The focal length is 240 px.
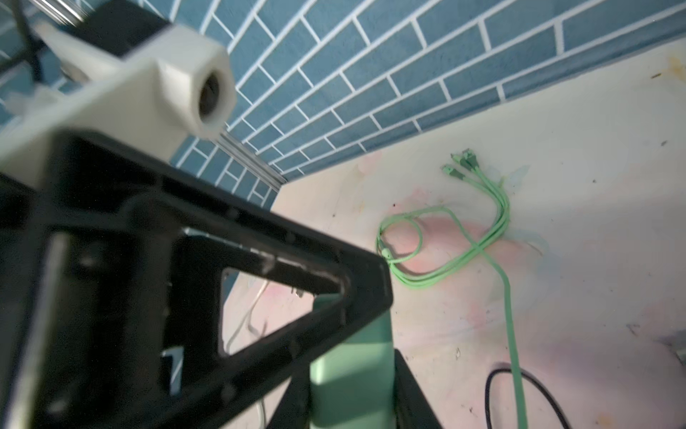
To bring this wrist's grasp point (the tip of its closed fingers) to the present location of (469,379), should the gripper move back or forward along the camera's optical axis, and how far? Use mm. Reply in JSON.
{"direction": "forward", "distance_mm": 95}

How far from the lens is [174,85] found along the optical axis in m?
0.091

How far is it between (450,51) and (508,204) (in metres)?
0.201

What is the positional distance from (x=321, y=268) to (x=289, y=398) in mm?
37

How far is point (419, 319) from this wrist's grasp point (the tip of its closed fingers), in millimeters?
164

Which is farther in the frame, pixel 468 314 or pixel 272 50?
pixel 272 50

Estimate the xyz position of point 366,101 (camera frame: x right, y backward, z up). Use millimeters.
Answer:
(29, -406, 194)

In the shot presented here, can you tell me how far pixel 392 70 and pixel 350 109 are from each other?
10.2 cm

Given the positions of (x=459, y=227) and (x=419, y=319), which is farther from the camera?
(x=459, y=227)

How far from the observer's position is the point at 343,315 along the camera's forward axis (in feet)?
0.216

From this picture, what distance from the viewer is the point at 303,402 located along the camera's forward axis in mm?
69

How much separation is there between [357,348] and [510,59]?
36.7 centimetres

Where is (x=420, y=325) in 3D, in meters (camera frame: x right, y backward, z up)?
(0.069, -0.234, -0.091)

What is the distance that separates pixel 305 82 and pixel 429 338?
15.91 inches

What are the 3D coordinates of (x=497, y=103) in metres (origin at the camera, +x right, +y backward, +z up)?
(0.205, -0.333, 0.156)

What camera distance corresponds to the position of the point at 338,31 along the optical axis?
32.7 cm

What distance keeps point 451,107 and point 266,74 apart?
31.7cm

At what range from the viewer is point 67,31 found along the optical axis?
8.1 cm

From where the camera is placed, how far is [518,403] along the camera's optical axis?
0.542ft

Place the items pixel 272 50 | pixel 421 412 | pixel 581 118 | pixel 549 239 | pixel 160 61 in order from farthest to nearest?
pixel 272 50
pixel 581 118
pixel 549 239
pixel 160 61
pixel 421 412

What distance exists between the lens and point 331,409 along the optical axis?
0.237 ft

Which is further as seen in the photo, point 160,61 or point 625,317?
point 625,317

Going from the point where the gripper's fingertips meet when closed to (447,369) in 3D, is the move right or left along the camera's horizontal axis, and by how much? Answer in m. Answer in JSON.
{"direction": "right", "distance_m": 0.083}

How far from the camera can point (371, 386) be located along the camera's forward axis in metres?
0.073

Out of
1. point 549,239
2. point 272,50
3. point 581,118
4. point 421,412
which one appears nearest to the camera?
point 421,412

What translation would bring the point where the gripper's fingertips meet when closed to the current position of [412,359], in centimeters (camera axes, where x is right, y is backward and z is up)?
(6.0, -12.9, -6.6)

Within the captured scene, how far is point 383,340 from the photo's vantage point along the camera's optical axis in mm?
75
